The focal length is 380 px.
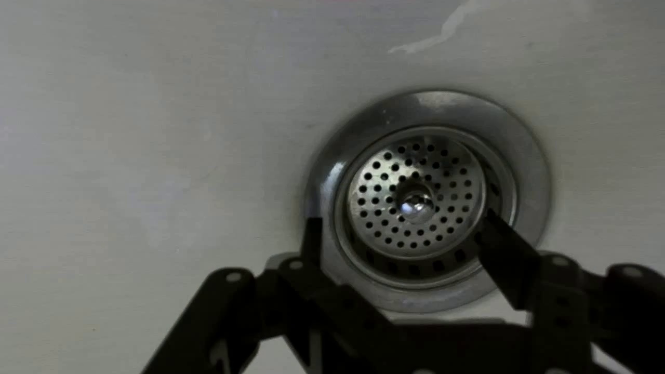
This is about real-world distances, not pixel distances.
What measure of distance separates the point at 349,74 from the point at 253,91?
0.039 m

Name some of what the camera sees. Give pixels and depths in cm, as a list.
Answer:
- sink drain (436, 106): 15.6 cm

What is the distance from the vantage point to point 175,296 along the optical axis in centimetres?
19.0

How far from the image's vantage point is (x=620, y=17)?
14.2cm

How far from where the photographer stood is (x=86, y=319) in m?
0.194

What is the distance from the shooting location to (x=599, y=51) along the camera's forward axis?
14.7 centimetres

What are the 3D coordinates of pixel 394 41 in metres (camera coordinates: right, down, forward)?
(0.023, -0.057, 0.146)

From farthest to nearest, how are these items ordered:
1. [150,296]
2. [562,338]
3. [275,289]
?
[150,296] → [275,289] → [562,338]

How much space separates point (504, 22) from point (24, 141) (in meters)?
0.198

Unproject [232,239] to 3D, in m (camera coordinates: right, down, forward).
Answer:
(-0.048, 0.024, 0.179)

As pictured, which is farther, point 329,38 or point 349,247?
point 349,247

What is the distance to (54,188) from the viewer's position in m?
0.167

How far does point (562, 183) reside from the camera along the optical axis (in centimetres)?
16.9

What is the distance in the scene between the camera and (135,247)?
0.588ft

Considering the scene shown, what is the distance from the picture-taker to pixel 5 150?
0.160 meters

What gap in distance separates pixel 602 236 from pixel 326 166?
13.4cm

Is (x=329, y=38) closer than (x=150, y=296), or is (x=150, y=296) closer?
(x=329, y=38)

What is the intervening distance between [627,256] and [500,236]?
8.8cm
